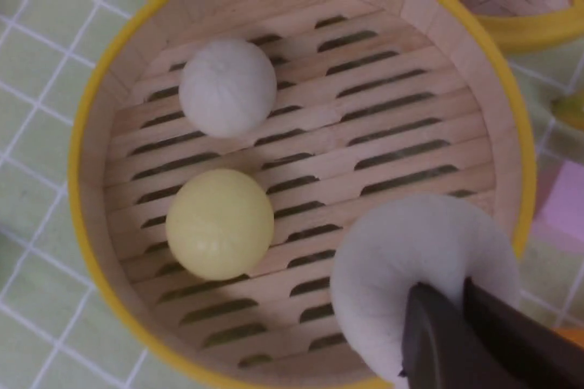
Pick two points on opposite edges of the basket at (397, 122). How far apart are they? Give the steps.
Physical span ≈ 21.5 cm
Edges: (70, 194), (533, 194)
Span in the image = 533 - 70 = 463 px
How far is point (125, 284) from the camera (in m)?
0.25
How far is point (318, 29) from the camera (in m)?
0.29
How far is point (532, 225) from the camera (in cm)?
25.7
